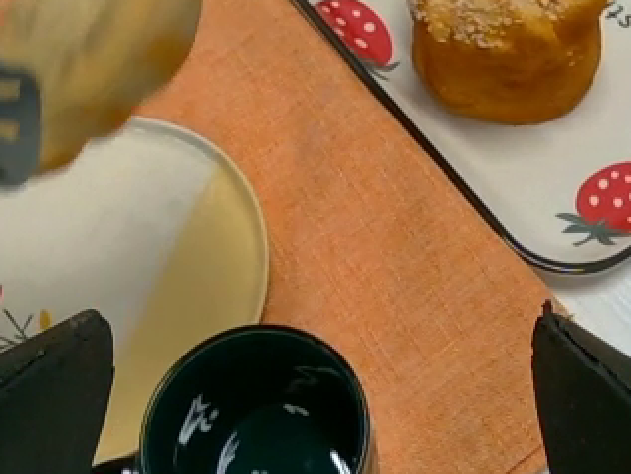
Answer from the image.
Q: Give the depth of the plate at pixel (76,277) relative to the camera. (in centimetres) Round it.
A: 42 cm
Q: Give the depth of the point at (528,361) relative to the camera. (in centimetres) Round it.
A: 36 cm
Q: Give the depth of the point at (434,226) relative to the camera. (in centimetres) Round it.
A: 40 cm
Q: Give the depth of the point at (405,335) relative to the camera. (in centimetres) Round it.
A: 39 cm
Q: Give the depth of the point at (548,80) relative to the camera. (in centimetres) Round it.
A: 41 cm
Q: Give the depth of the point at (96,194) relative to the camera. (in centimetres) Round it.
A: 45 cm
